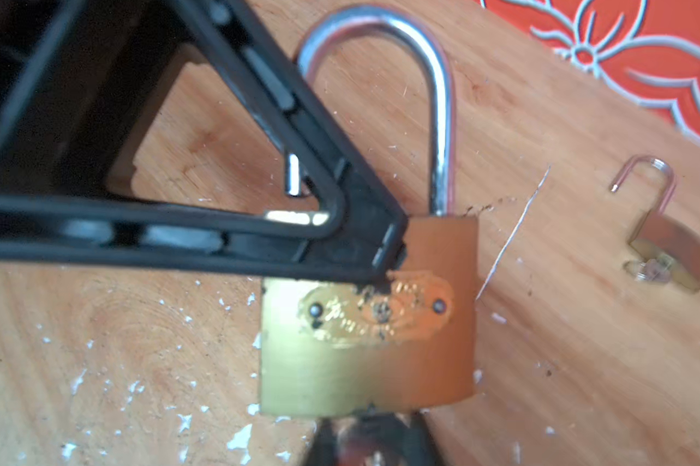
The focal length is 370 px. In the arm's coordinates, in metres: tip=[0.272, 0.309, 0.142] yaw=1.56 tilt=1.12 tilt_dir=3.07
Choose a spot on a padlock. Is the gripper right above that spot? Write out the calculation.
Padlock: at (670, 247)
Where the gripper would land: (367, 430)
Offset right in the image ≈ 0.266 m
Offset up in the image ≈ 0.148 m
Image right, in the arm's axes = (cos(yaw), sin(yaw)) = (cos(1.56), sin(1.56)) = (0.011, 1.000)
Image up, in the arm's axes = (-sin(yaw), cos(yaw)) = (-1.000, 0.011)
Move = offset right · image right + offset up · image up = 0.266 · (0.011, 1.000) + 0.148 · (-1.000, 0.011) = (-0.145, 0.268) m
Target = tip + move = (0.272, 0.309) + (-0.145, 0.268) = (0.127, 0.577) m
Distance to move = √((-0.145)² + 0.268²) = 0.305 m
Lined up (within 0.02 m)? 0.305 ≥ 0.02, so no
